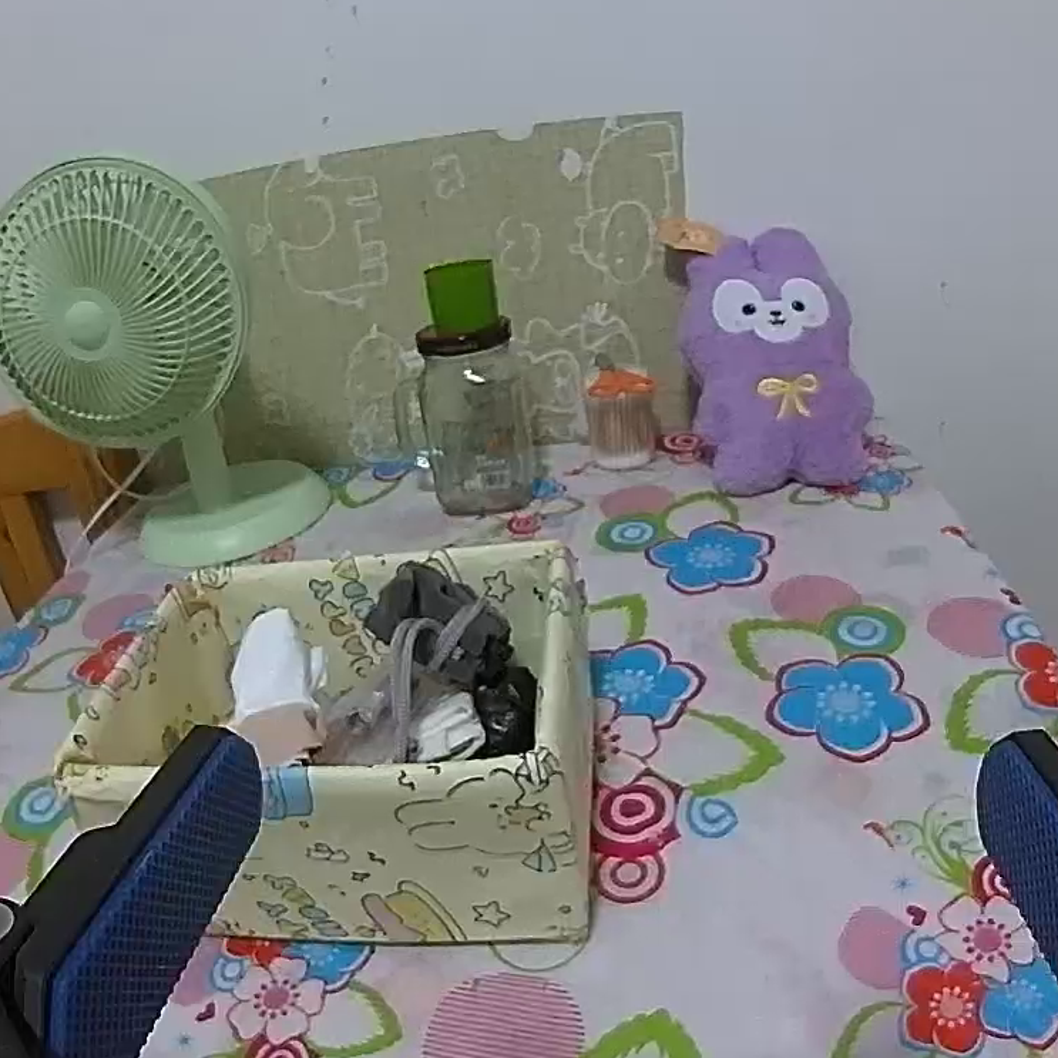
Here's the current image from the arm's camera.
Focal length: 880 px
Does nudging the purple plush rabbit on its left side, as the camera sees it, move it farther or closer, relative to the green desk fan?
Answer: Farther
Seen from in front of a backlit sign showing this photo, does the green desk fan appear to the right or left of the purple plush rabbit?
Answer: Left
